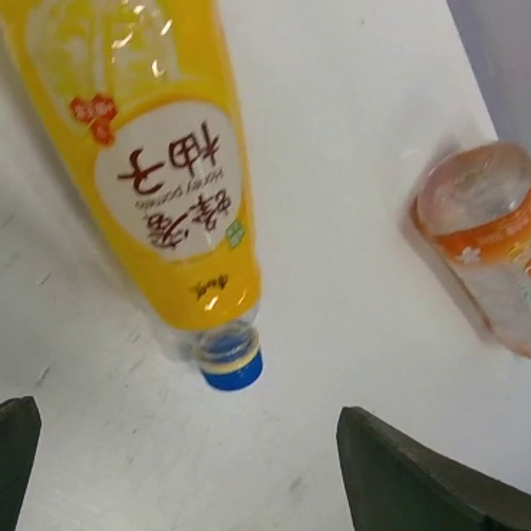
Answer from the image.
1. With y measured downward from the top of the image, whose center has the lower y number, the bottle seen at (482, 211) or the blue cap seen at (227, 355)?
the bottle
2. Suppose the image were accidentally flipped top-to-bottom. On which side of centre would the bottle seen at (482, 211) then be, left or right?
right
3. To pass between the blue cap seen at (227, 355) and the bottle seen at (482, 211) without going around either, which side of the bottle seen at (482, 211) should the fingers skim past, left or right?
left
